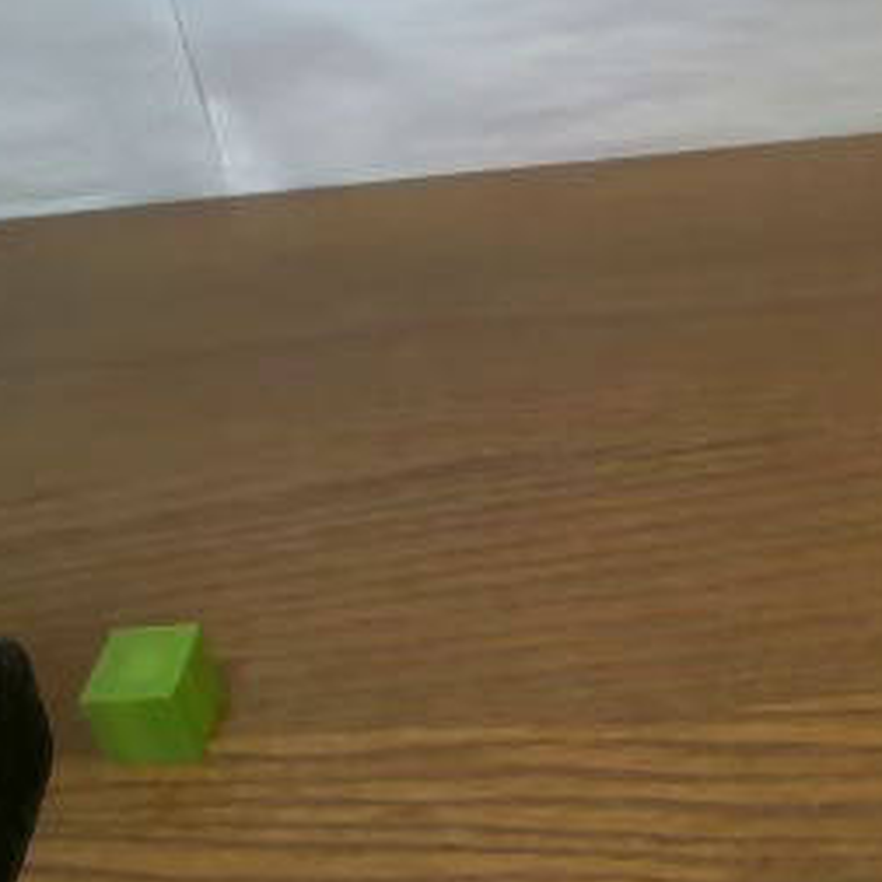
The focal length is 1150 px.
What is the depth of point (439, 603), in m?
0.36
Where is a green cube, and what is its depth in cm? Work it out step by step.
Location: (155, 687)
Opposite edges: (82, 693), (222, 693)
Size in the image = 222 - 82 = 140 px
Actual size ≈ 3.7 cm
Distance from the camera = focal length * actual size / size in the image = 1150 * 3.7 / 140 = 30.4 cm
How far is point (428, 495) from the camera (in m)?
0.41
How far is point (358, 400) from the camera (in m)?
0.47
